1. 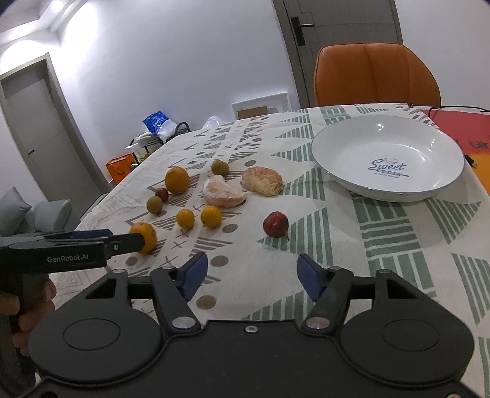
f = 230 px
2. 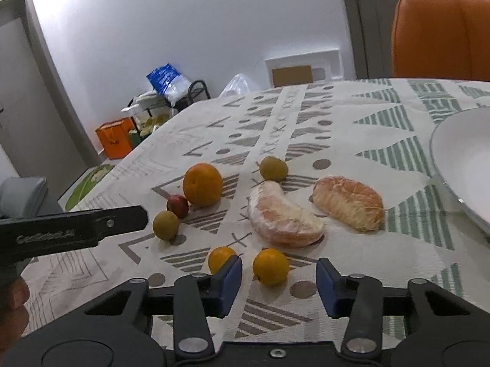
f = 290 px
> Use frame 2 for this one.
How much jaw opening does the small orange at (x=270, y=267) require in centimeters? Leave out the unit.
3
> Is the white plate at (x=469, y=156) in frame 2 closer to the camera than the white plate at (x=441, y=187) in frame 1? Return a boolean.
false
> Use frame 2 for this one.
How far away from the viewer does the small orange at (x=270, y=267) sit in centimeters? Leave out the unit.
19
